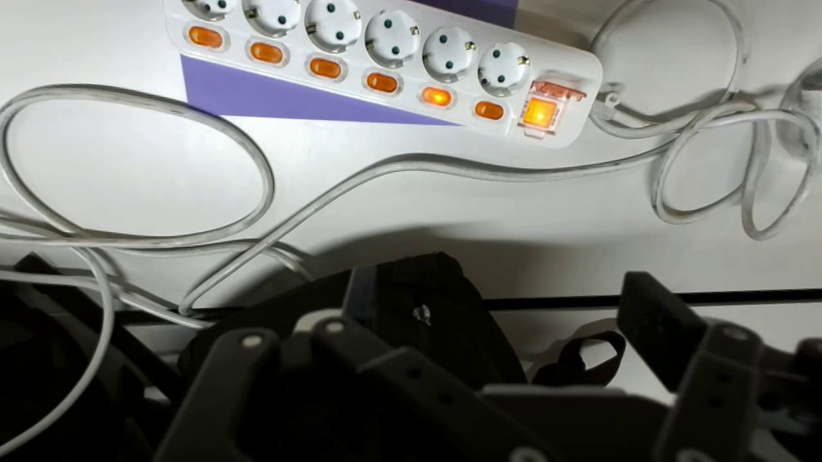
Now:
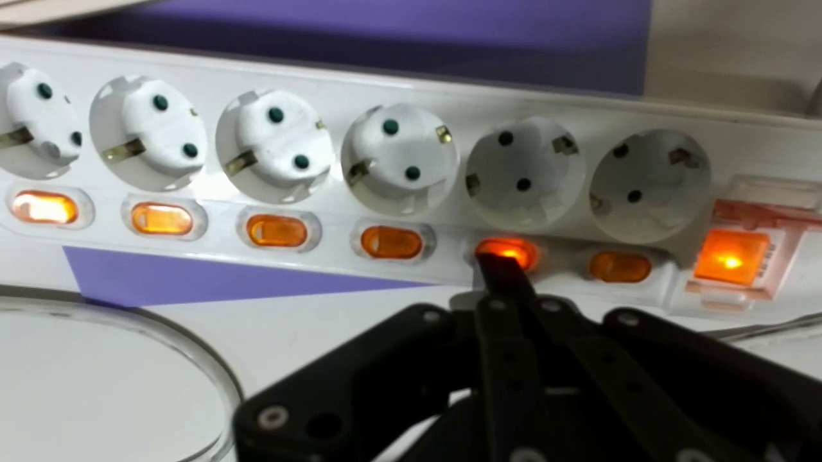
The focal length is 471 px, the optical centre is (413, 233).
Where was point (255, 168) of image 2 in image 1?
[315, 35]
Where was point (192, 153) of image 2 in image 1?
[283, 21]
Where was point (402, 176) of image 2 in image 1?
[390, 51]
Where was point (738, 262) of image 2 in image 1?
[543, 116]
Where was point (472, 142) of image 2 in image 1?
[427, 36]
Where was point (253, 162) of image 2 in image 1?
[314, 31]
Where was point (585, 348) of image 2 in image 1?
on the gripper
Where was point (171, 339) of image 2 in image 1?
[239, 137]
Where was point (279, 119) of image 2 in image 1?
[332, 10]
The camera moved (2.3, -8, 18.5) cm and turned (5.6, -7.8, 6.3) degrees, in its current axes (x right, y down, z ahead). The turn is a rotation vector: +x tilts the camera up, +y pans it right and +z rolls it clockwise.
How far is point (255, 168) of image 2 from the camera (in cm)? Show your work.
Same point in image 1: (315, 35)
Lens distortion: small
With the camera's turn undone = (315, 35) rotated by (-5.6, 7.8, -6.3) degrees = (365, 98)
Disparity in x = 365 - 255 = 110 px
Pixels from centre = 365 - 413 = -48 px
Depth = (focal length · move right - pixels from centre · move ahead) / disparity = (471 · 2.3 - (-48) · 18.5) / 110 = (1083.3 - (-888)) / 110 = 1971.3 / 110 = 17.9 cm
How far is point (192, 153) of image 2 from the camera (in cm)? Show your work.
Same point in image 1: (283, 21)
Lens distortion: small
With the camera's turn undone = (283, 21) rotated by (-5.6, 7.8, -6.3) degrees = (335, 90)
Disparity in x = 335 - 192 = 143 px
Pixels from centre = 335 - 413 = -78 px
Depth = (focal length · move right - pixels from centre · move ahead) / disparity = (471 · 2.3 - (-78) · 18.5) / 143 = (1083.3 - (-1443)) / 143 = 2526.3 / 143 = 17.7 cm
